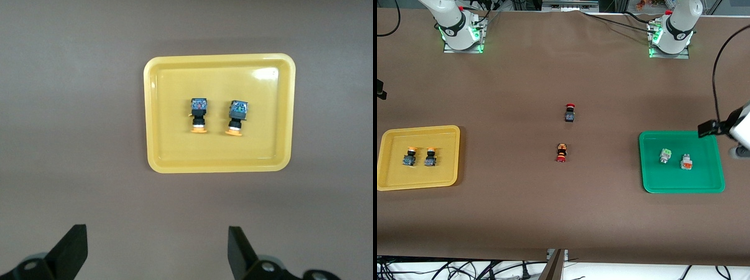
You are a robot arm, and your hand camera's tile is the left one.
Compared with the jaws, the tray at (155, 118) is off to the left.
In the tool frame, the up-or-down offset from the tool line to the tray at (155, 118) is 3 inches up.
The tray at (155, 118) has a depth from the camera of 22 inches.
